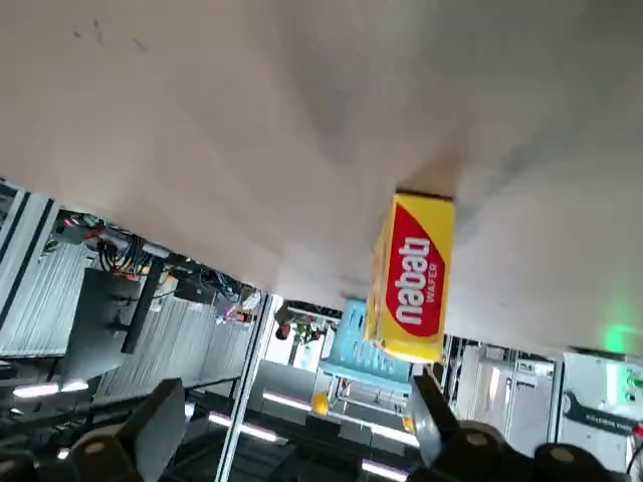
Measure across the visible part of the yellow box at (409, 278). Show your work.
Physical size ≈ 9.3 cm
Endpoints: (401, 357), (419, 195)
Size in pixels = √((419 − 401)² + (357 − 195)²) = 163 px
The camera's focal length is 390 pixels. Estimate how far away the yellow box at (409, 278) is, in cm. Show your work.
Depth = focal length × physical size / size in pixels = 390 × 9.3 / 163 = 22.3 cm
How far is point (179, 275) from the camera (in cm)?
129.1
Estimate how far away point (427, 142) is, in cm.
17.4
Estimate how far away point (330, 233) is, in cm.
38.5
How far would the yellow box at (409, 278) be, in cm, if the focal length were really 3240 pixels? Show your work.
Depth = focal length × physical size / size in pixels = 3240 × 9.3 / 163 = 184.9 cm
